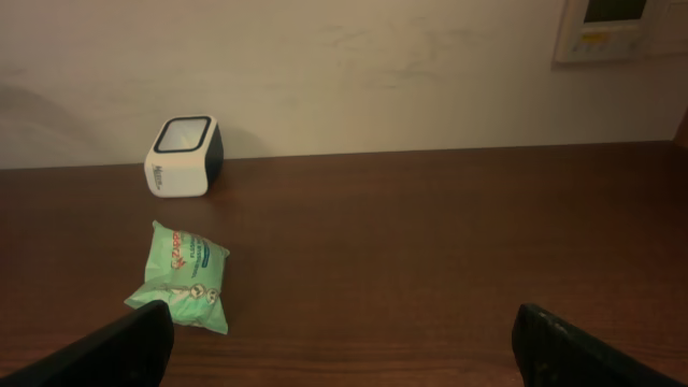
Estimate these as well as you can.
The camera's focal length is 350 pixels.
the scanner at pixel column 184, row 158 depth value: 49.7 centimeters.
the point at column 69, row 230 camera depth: 46.0 centimeters.
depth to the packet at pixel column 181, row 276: 30.2 centimeters.
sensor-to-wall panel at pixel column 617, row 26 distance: 51.1 centimeters.
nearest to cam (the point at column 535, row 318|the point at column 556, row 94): The point at column 535, row 318.
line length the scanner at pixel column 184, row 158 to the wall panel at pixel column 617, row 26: 66.3 centimeters.
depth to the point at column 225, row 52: 54.9 centimeters.
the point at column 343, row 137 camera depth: 61.4 centimeters.
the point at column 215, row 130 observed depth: 55.1 centimeters.
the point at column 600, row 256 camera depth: 36.0 centimeters.
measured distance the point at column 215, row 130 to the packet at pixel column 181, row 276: 30.9 centimeters.
